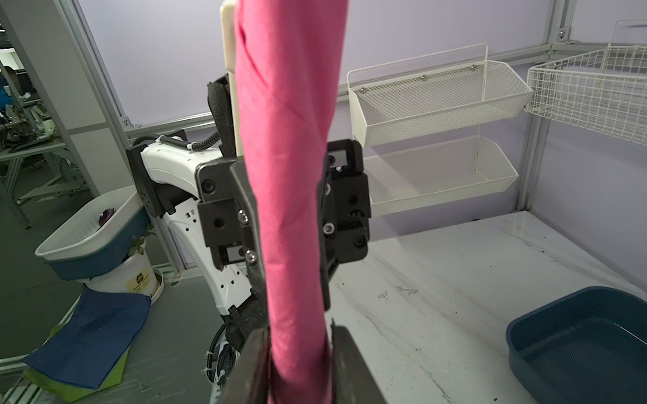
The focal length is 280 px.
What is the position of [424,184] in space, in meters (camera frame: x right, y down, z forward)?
(0.262, -0.045, 0.774)

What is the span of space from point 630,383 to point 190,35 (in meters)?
0.943

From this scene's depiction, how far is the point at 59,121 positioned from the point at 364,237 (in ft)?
3.491

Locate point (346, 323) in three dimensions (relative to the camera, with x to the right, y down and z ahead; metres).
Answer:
(0.045, 0.237, 0.622)

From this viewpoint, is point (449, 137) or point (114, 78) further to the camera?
point (449, 137)

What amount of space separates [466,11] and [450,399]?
702mm

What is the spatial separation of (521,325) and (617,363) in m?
0.141

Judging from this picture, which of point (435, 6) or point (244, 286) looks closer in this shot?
point (244, 286)

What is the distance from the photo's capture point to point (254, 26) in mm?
59

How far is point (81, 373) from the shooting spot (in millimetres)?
563

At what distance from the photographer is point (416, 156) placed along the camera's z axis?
747mm

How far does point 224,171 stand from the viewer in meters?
0.155

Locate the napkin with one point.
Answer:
(290,133)

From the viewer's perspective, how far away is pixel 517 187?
2.834 ft

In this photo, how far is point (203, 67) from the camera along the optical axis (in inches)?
23.31

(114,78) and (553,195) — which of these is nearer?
(114,78)

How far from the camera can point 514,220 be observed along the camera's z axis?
82.5cm

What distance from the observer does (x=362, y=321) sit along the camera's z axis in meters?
0.621
